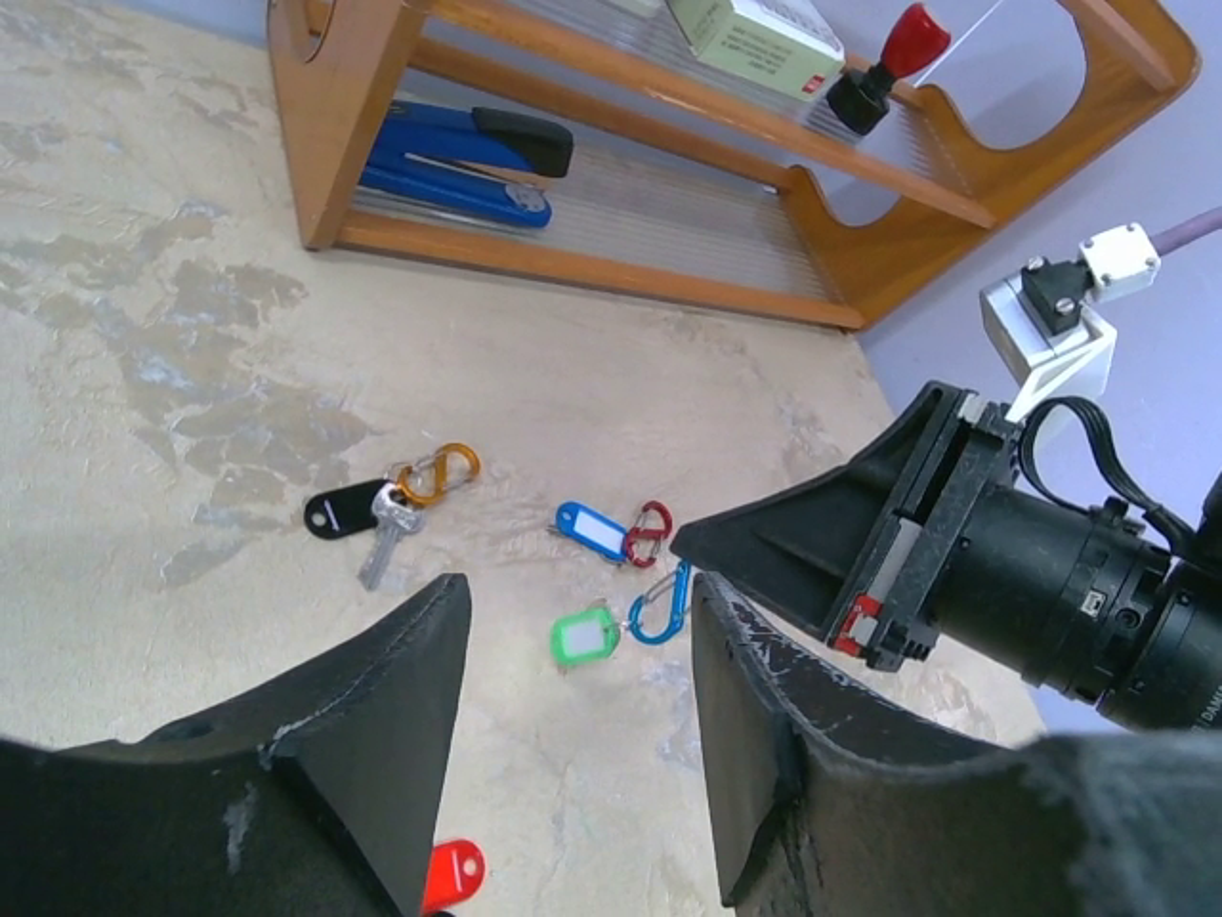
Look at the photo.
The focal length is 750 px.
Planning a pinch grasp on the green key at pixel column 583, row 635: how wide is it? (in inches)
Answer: Close to 1.0 inches.
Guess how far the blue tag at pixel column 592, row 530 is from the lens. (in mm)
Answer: 411 millimeters.
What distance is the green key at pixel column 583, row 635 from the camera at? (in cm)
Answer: Estimated at 37.8 centimeters.
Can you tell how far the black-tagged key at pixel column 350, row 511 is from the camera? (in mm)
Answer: Maybe 339 millimeters.
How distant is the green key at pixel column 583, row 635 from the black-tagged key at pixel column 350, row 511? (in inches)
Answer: Roughly 5.1 inches in a straight line.
